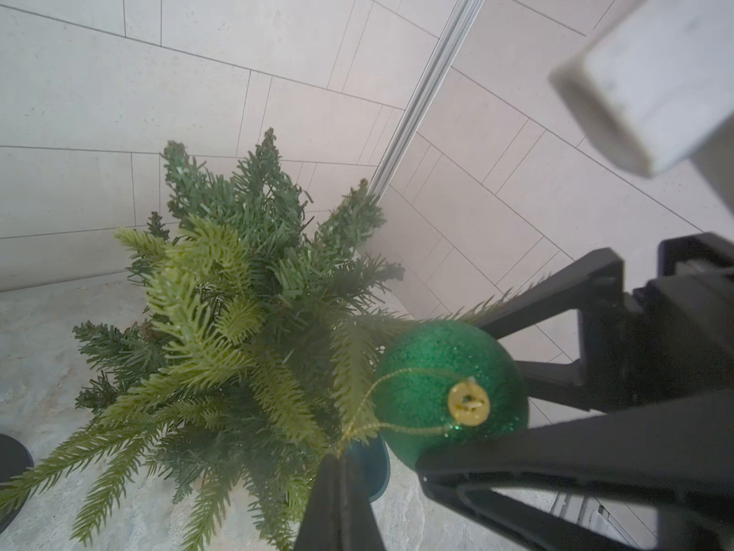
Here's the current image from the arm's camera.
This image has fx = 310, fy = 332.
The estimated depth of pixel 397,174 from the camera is 80.0 cm.
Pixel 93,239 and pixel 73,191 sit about 8.2 cm from each other.
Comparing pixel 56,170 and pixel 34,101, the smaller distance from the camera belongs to pixel 34,101.
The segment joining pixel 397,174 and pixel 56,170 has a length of 65.1 cm.
